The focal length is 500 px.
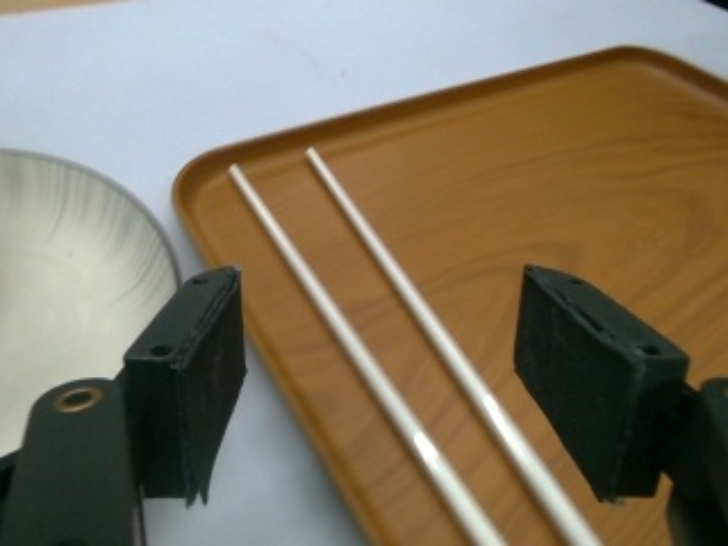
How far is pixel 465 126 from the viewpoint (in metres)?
0.296

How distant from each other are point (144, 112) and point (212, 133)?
43mm

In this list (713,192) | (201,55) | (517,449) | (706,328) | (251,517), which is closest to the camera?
(251,517)

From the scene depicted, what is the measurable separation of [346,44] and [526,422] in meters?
0.287

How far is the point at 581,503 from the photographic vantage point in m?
0.156

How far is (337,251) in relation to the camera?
21.3 centimetres

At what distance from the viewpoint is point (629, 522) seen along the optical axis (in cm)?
15.5

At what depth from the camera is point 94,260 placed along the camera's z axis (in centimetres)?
18.1

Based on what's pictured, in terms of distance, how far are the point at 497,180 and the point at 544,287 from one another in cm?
18.0

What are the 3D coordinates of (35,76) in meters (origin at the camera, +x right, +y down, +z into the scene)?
(-0.193, -0.116, 0.276)

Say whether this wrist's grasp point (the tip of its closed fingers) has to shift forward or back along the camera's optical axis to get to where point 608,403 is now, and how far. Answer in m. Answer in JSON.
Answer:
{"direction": "back", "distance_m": 0.038}

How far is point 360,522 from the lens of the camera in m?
0.136

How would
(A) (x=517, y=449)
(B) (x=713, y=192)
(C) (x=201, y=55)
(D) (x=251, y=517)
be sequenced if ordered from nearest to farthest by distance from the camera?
(D) (x=251, y=517)
(A) (x=517, y=449)
(B) (x=713, y=192)
(C) (x=201, y=55)

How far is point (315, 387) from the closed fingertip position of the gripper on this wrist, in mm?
66

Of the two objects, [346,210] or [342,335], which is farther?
[346,210]

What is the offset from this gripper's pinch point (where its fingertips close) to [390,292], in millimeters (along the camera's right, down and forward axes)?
(9, 0, 88)

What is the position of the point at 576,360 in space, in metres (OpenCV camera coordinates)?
(0.035, 0.014, 0.084)

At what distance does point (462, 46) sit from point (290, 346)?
0.963 feet

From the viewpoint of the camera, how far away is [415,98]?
28.9cm

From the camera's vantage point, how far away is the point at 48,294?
0.172 metres

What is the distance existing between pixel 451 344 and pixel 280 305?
2.61 inches

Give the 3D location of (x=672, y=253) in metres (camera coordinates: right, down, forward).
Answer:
(0.145, -0.009, 0.242)

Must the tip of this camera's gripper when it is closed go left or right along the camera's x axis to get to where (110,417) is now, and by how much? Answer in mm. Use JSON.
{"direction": "left", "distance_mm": 34}

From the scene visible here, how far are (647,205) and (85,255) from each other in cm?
26.8

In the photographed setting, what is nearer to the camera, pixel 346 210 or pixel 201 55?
pixel 346 210

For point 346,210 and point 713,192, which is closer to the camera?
point 346,210

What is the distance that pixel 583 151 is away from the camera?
0.294 m
